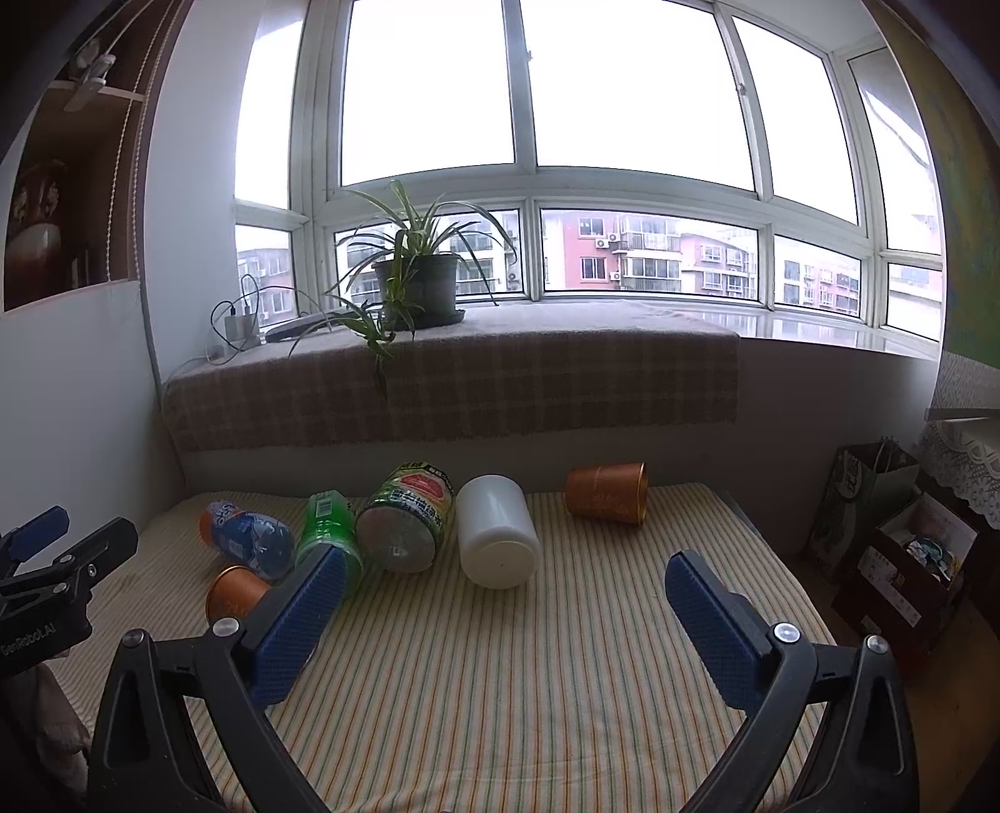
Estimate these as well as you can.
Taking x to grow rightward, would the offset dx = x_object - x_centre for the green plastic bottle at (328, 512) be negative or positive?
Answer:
Negative.
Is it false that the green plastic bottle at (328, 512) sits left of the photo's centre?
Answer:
No.
